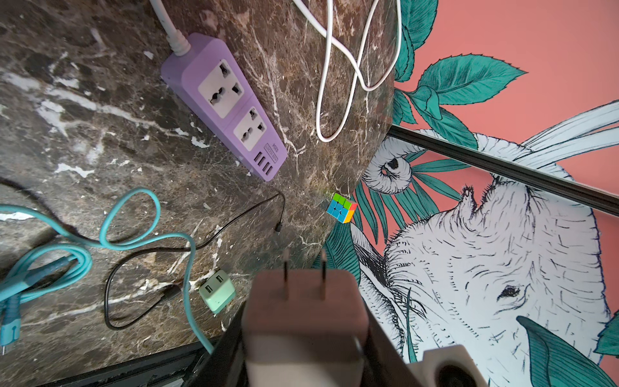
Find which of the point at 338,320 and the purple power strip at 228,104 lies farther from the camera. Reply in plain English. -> Between the point at 338,320 and the purple power strip at 228,104, the greater distance from the camera belongs to the purple power strip at 228,104.
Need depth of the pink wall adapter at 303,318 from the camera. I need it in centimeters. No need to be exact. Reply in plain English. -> The camera sees the pink wall adapter at 303,318 at a depth of 7 cm.
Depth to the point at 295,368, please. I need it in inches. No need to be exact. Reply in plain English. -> The point at 295,368 lies at roughly 3 in from the camera.
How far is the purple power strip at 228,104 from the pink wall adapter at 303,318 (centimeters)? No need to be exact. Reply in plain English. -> The pink wall adapter at 303,318 lies at a distance from the purple power strip at 228,104 of about 18 cm.
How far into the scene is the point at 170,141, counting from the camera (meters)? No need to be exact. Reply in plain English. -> In camera coordinates, the point at 170,141 has a depth of 0.20 m.
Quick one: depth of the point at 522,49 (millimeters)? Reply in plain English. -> Seen from the camera, the point at 522,49 lies at a depth of 439 mm.
